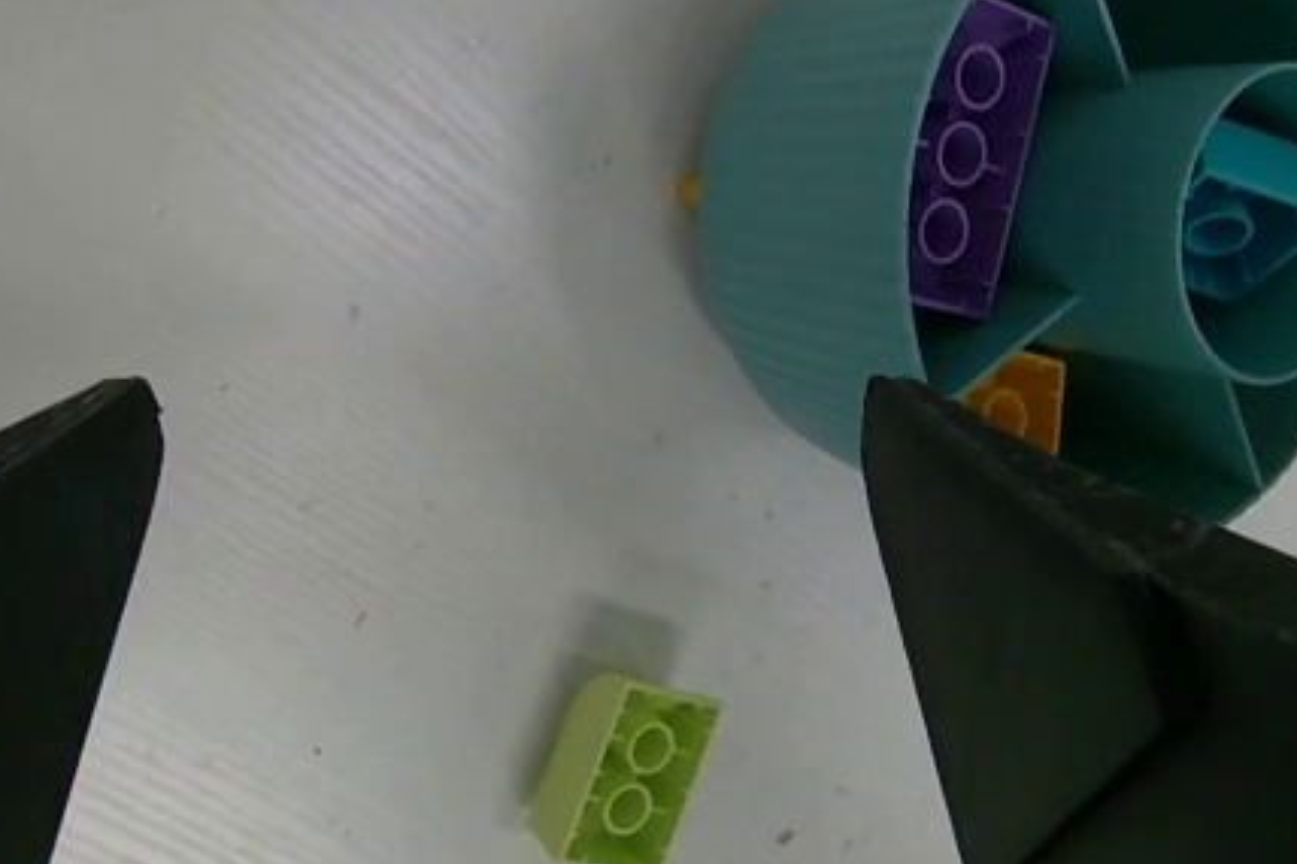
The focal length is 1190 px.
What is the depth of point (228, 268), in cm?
26.1
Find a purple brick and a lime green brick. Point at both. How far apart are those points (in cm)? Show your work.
Purple brick: pixel (980, 119), depth ~ 24.4 cm
Lime green brick: pixel (631, 750), depth ~ 29.3 cm
Offset across the image ~ 16.5 cm
Depth offset = 29.3 - 24.4 = 4.9 cm
Total distance = sqrt(offset across the image**2 + depth offset**2) = sqrt(16.5**2 + 4.9**2) = 17.2 cm
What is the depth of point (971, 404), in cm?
26.3
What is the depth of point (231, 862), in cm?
27.4
